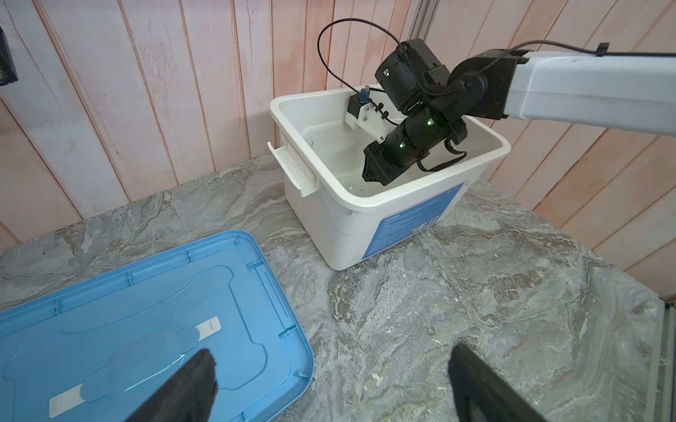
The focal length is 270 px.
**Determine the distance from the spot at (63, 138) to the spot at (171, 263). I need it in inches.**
8.0 inches

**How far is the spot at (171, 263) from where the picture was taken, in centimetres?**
38.2 centimetres

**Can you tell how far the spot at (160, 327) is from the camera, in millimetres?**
325 millimetres

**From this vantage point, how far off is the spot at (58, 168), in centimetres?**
35.2 centimetres

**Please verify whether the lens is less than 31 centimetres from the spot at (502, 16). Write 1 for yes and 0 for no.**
0

